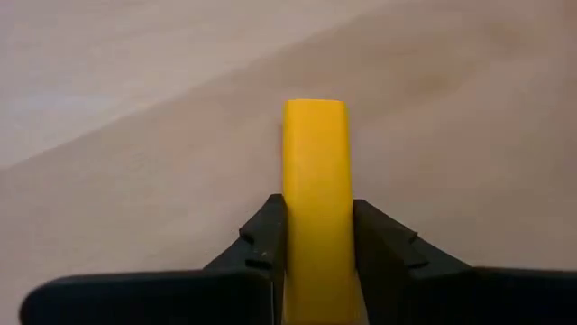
how far between the spot at pixel (267,109) and the yellow block @ (315,153)
Reply in plain English.
=> Estimated: 3.3cm.
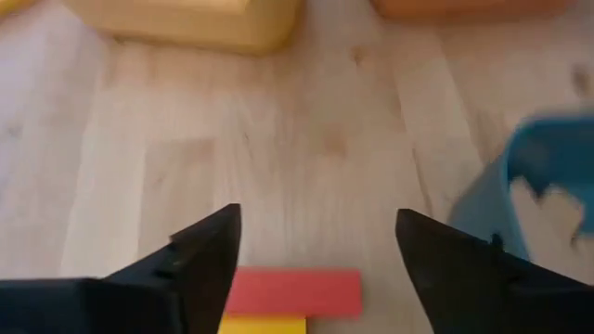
how far between the spot at pixel (319,166) and the red block @ (295,292)
Reply in plain English.
=> Estimated: 8.5cm.
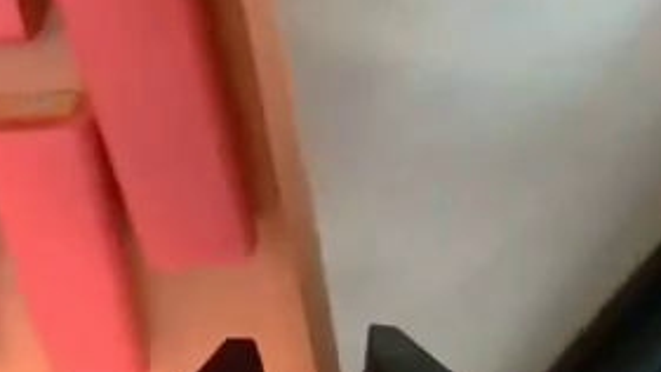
how far between the spot at pixel (191,78) and the spot at pixel (170,88)
Reply in plain English.
=> Estimated: 0.4cm.
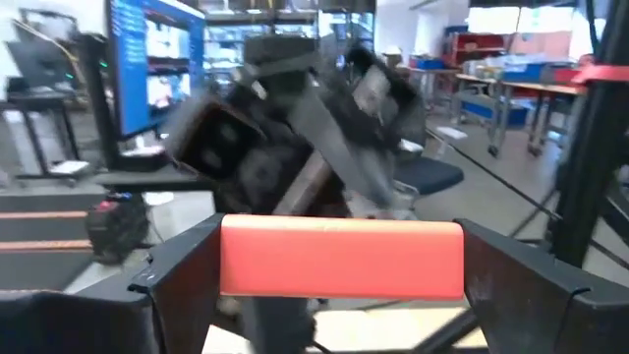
how far between the spot at pixel (402,103) and the red block @ (342,258)
Reply in plain English.
=> Estimated: 11.3cm.
